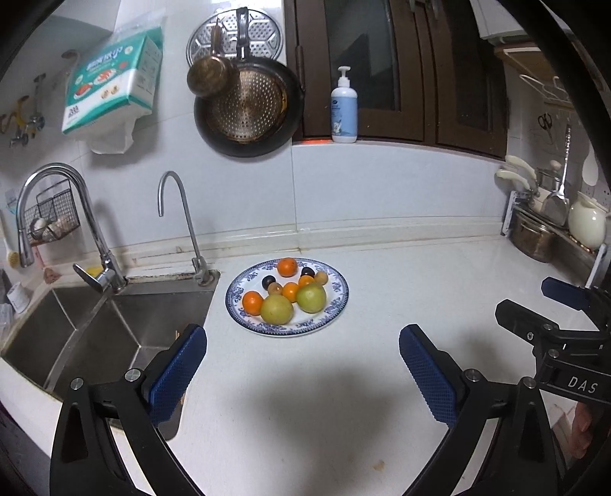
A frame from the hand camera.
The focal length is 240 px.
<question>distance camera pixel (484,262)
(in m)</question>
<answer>~0.470 meters</answer>
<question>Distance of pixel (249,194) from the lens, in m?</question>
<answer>~0.503 meters</answer>
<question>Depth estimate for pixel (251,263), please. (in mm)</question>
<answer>~526 millimeters</answer>
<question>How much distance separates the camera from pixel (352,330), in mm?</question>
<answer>~339 millimeters</answer>
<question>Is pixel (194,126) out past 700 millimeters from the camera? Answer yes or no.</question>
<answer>No</answer>
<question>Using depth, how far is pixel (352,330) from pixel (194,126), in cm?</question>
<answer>~50.4 centimeters</answer>
